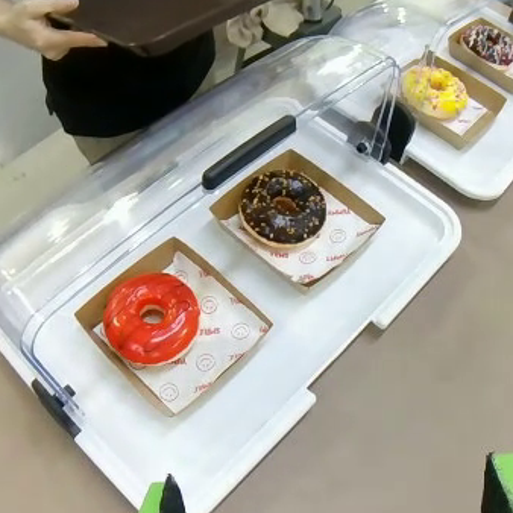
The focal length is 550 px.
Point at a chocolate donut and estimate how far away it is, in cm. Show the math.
Pixel: (283, 205)
Edges: (239, 209), (325, 209)
Apparent span = 325 - 239 = 86 px
Physical span ≈ 9.2 cm
Depth = focal length · physical span / apparent span = 550 · 9.2 / 86 = 58.8 cm
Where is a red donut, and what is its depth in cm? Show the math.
Pixel: (141, 340)
Edges: (103, 319), (198, 319)
Apparent span = 198 - 103 = 95 px
Physical span ≈ 8.8 cm
Depth = focal length · physical span / apparent span = 550 · 8.8 / 95 = 50.9 cm
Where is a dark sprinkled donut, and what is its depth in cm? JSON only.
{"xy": [489, 44], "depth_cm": 75.9}
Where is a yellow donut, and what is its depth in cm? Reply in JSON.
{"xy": [434, 91], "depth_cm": 68.6}
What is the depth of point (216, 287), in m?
0.544
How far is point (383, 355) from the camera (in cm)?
54.4
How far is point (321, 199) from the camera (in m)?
0.583
